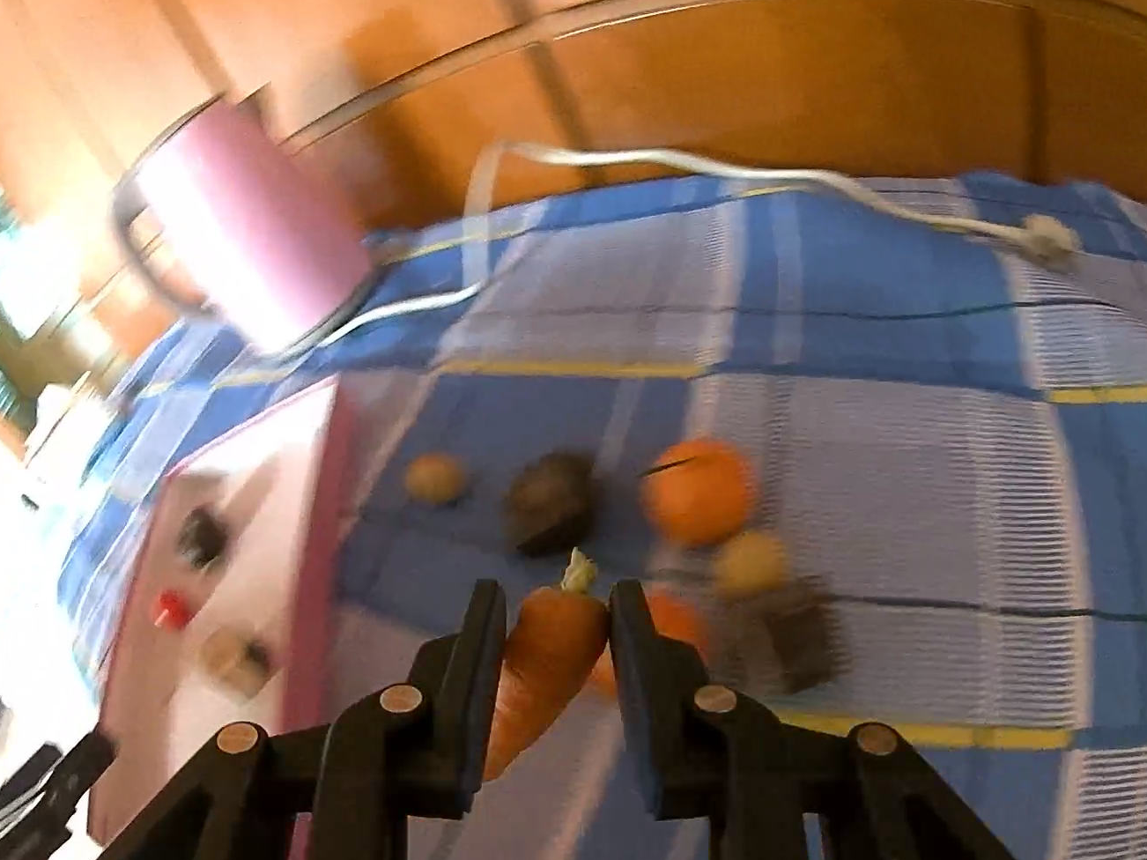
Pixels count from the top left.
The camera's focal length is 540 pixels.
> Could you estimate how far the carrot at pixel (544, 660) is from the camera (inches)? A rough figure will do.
approx. 4 in
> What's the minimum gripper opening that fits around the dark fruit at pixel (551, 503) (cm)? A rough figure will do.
approx. 4 cm
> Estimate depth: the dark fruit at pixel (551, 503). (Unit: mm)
approx. 212 mm
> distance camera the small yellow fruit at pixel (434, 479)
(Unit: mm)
approx. 254 mm
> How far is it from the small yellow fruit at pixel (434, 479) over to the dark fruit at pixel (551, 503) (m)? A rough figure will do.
approx. 0.07 m
